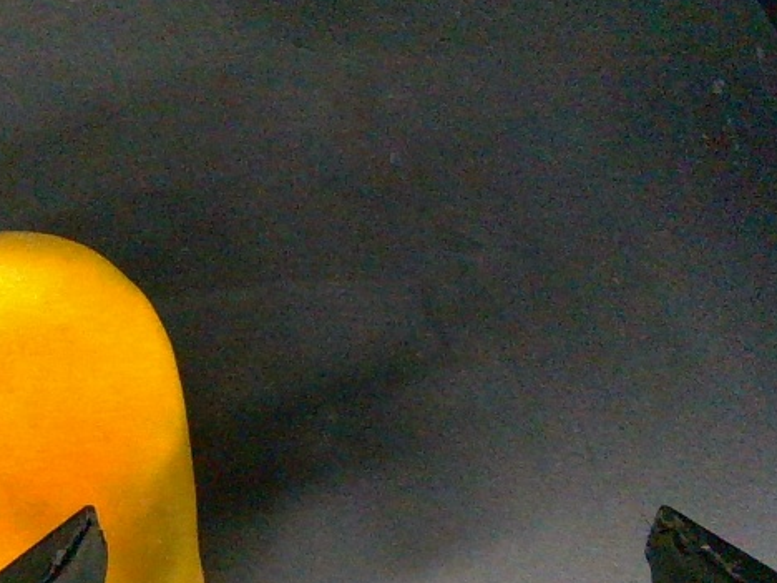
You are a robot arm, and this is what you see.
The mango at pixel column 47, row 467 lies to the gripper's left.
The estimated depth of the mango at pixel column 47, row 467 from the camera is 5.2 inches.
